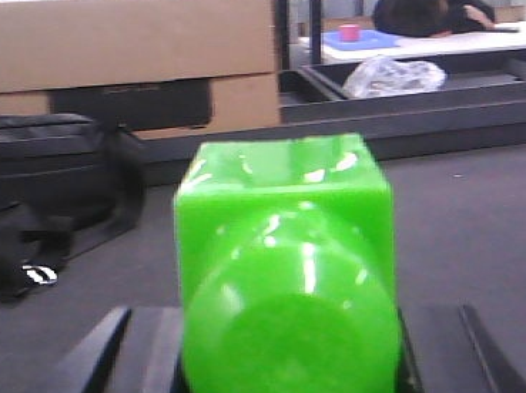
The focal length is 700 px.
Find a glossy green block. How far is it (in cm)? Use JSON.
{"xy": [284, 222], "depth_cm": 9.4}
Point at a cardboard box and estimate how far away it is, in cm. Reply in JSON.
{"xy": [173, 63], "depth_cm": 104.6}
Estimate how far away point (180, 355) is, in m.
0.094
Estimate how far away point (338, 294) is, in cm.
8.8
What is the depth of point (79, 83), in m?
1.021
